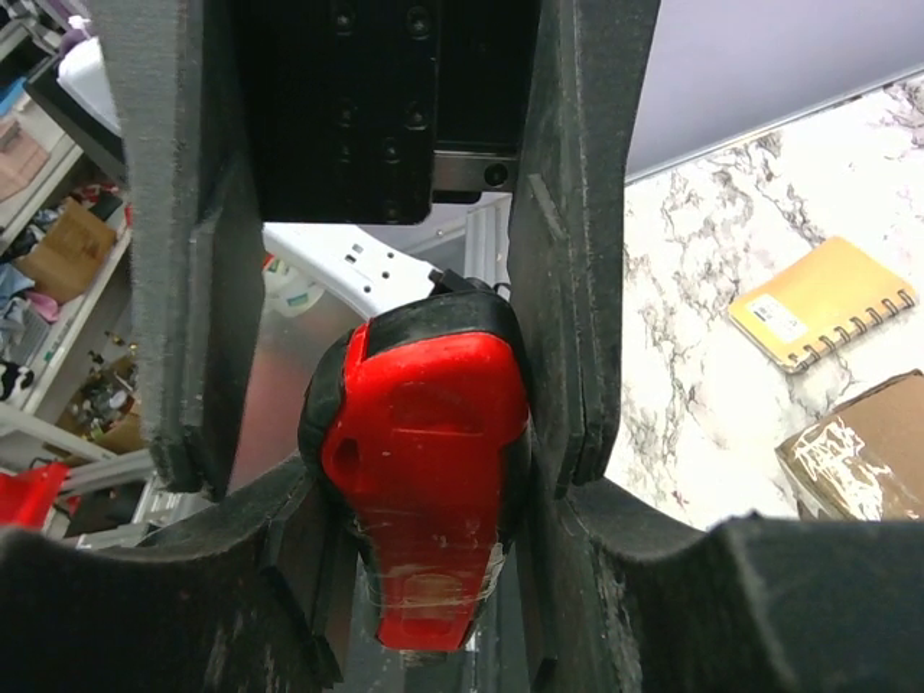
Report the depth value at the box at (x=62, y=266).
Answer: 2.32 meters
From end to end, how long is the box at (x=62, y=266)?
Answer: 0.39 meters
